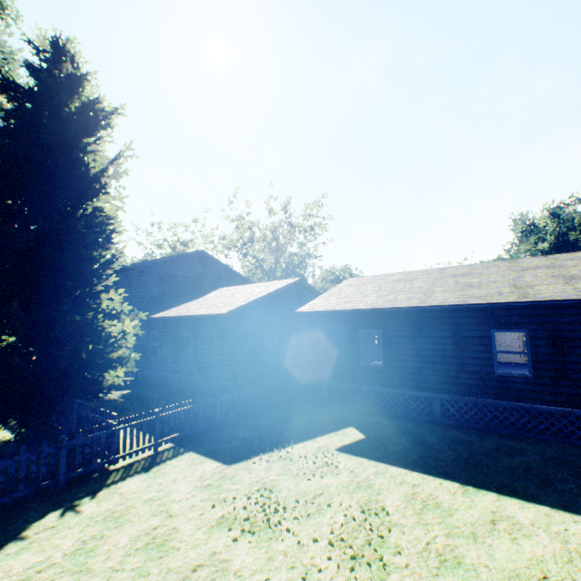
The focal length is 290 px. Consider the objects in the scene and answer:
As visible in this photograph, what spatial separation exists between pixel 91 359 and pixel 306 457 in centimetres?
825

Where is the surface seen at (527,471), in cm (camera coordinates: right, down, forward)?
(619, 472, 758)

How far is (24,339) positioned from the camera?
29.5 feet

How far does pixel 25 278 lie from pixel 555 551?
49.9 feet

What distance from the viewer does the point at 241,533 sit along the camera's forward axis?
5.62m

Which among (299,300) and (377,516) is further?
(299,300)

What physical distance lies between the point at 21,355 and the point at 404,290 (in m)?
14.9

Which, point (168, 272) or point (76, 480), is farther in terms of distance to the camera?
point (168, 272)

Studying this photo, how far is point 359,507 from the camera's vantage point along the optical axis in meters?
6.33

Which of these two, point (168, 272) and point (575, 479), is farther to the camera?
point (168, 272)

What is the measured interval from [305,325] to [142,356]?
11.3 m

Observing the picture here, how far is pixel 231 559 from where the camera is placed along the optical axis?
5.02m

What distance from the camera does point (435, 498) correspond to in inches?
258

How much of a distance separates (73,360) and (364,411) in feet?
37.3

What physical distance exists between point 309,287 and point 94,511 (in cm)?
1498

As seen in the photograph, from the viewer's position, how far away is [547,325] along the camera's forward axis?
376 inches

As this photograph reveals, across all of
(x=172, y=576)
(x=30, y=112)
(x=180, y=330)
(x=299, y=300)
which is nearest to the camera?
(x=172, y=576)

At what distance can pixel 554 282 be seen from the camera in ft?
32.4

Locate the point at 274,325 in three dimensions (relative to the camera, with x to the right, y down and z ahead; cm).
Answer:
(-93, 204, 1694)

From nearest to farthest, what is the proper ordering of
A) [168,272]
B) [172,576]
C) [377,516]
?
1. [172,576]
2. [377,516]
3. [168,272]

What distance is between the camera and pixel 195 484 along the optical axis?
739cm

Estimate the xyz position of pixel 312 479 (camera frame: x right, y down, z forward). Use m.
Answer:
(0.57, 4.86, 7.46)

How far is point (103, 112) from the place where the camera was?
38.2 ft
